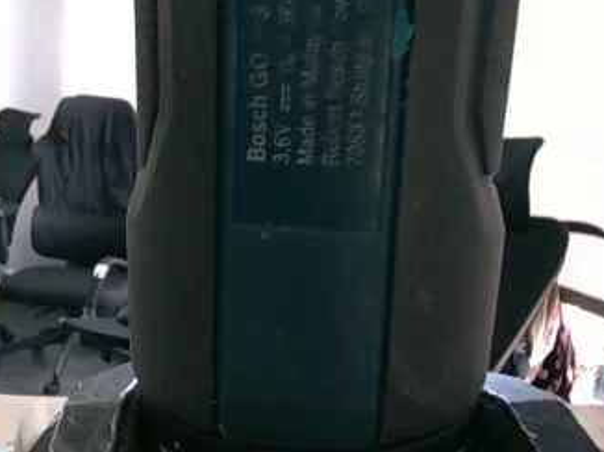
The spot at (534, 439) closer than 3 centimeters to the lens?
(A) No (B) Yes
(A) No
I need the actual distance from the spot at (497, 50) to the spot at (534, 439), not the on-screen one.
(A) 3.6 centimeters (B) 7.3 centimeters
(A) 3.6 centimeters
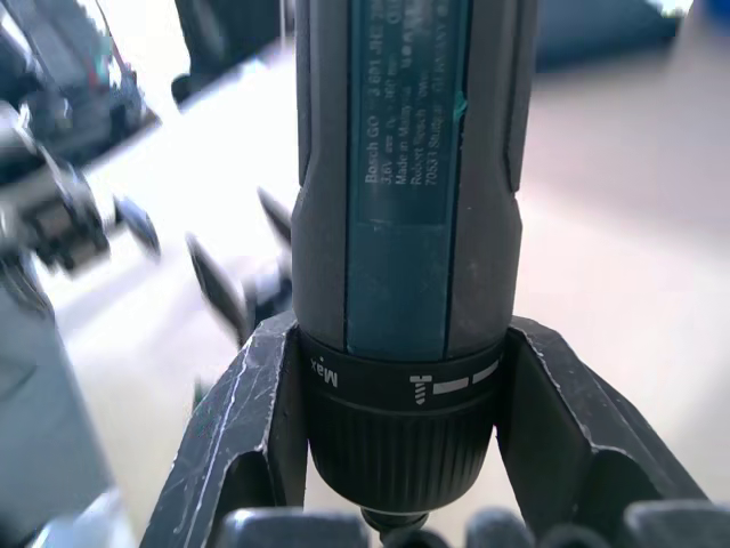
The spot at (559, 375) closer than 20 centimeters to the lens?
(A) Yes (B) No
(A) Yes
I need the actual distance from the spot at (63, 194) to the spot at (349, 201), not the on-screen one.
(A) 22.9 centimeters (B) 52.5 centimeters (C) 34.6 centimeters
(C) 34.6 centimeters
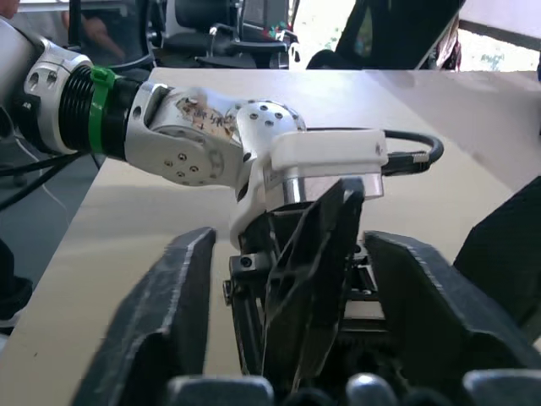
The spot at (466, 61) closer than 80 centimeters to the lens?
(A) No (B) Yes
(A) No
I need the actual distance from the spot at (114, 116) to the spot at (177, 181), not the on-screen one.
(A) 5.5 centimeters (B) 8.4 centimeters
(A) 5.5 centimeters
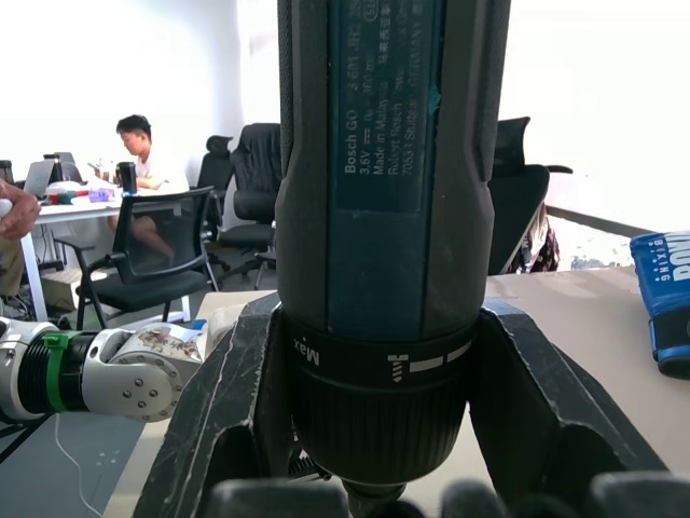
The spot at (455, 194) closer than 4 centimeters to the lens?
(A) No (B) Yes
(A) No
I need the actual distance from the spot at (419, 173) to the spot at (375, 186), not the on-screen one. Answer in cm.
0.7 centimeters
